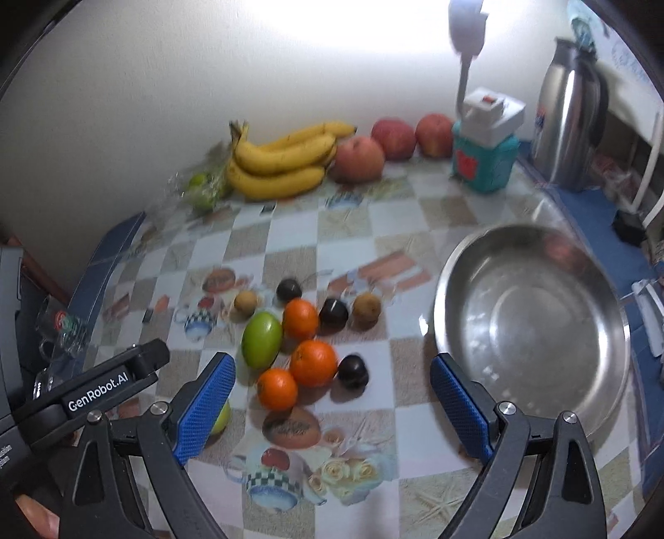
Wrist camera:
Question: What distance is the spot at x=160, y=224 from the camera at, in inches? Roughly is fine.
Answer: 18

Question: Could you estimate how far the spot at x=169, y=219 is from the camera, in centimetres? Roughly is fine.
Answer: 45

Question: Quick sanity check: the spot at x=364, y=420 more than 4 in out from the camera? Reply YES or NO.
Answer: YES.

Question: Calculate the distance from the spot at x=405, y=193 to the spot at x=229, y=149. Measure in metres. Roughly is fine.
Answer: 0.37

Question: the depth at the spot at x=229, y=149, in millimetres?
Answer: 440

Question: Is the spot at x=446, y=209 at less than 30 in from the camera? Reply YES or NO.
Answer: YES.

